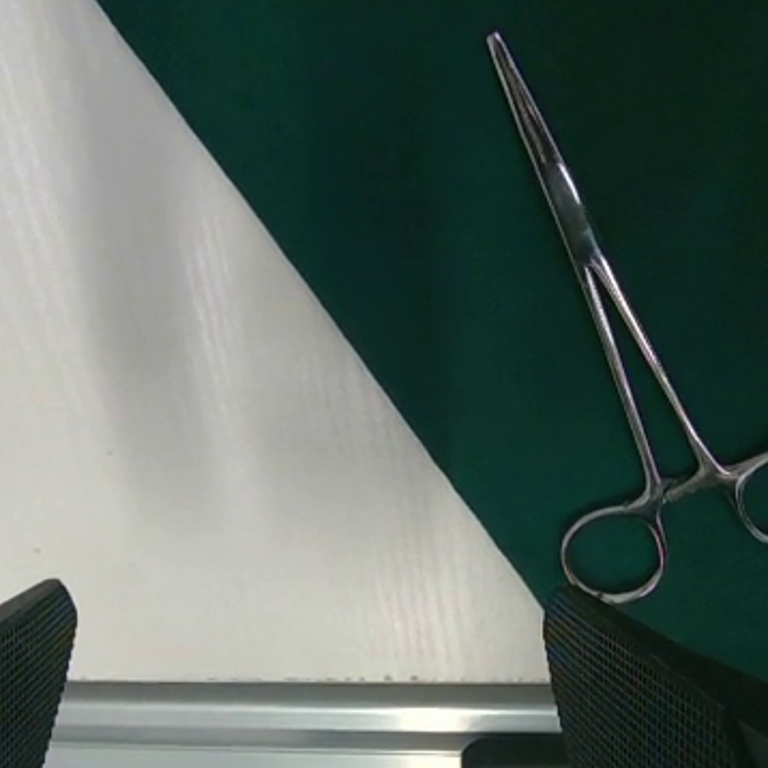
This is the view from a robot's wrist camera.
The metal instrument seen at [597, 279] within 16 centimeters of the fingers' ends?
yes
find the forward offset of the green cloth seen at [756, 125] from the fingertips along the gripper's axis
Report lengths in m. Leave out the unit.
0.062
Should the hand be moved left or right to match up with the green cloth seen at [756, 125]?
right
